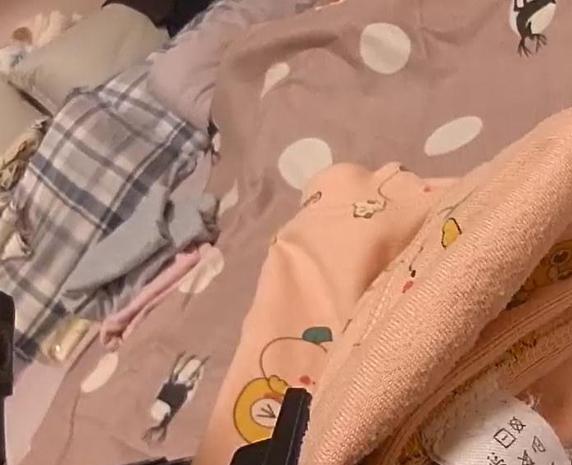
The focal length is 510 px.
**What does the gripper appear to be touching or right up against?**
A peach garment with cartoon prints

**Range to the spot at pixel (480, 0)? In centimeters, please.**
Roughly 52.2 centimeters from the viewpoint.

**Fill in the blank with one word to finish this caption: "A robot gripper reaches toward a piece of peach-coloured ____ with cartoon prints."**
Clothing

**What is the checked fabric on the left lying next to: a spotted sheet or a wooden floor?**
A spotted sheet

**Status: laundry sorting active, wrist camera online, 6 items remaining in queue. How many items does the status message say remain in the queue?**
6 items

